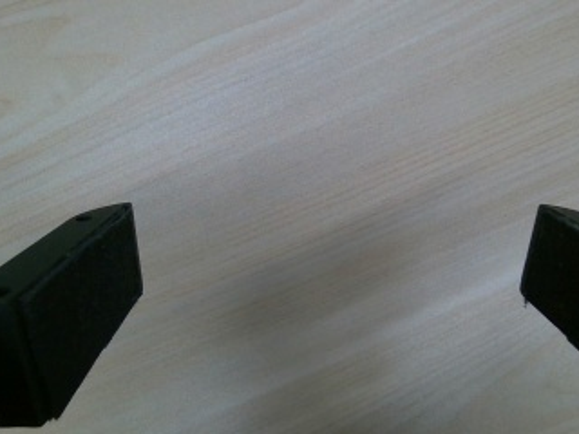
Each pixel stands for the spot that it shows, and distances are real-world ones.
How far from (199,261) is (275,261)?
0.084ft

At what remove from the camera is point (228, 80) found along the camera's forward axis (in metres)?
0.14

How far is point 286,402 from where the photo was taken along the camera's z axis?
130mm

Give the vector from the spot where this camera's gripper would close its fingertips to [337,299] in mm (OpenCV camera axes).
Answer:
(2, 26, 22)

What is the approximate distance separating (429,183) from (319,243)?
0.145 feet

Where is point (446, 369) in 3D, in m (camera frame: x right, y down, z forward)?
(0.053, 0.052, 0.130)

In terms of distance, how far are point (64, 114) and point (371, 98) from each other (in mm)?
109

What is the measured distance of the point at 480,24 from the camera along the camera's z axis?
142mm

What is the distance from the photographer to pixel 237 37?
142mm

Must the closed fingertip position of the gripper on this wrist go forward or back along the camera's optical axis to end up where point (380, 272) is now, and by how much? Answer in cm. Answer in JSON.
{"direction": "forward", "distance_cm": 2.2}

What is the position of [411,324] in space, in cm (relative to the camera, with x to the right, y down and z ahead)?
(4.1, 3.7, 13.1)

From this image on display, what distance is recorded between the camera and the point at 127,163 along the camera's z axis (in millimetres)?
138

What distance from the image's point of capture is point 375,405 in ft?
0.42

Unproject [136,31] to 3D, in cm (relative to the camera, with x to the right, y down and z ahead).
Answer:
(-5.5, -6.7, 14.3)

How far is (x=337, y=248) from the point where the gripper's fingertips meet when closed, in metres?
0.03

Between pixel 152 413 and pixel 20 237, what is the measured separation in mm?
74

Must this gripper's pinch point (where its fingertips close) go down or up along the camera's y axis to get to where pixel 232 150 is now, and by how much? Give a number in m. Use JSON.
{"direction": "up", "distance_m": 0.025}

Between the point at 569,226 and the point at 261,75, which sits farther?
the point at 261,75

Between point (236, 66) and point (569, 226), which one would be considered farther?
point (236, 66)

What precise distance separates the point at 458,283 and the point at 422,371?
3.2 cm

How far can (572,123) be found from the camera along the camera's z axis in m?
0.14

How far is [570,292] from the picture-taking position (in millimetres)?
77

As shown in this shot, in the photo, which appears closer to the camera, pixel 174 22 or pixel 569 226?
pixel 569 226

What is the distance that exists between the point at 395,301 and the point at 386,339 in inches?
0.51

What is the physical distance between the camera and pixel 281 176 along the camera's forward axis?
0.14 metres
